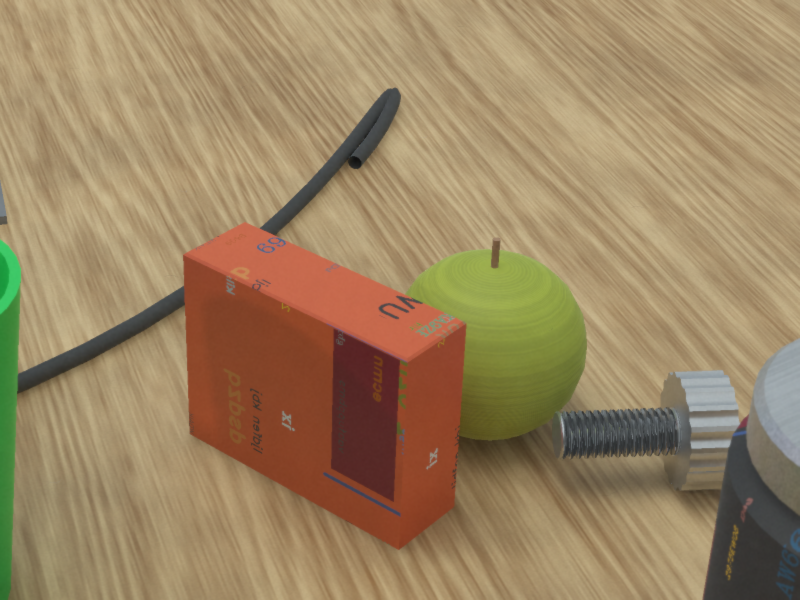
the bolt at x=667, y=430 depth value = 0.54 m
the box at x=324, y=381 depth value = 0.51 m
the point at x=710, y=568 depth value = 0.39 m
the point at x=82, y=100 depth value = 0.78 m
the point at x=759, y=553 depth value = 0.36 m
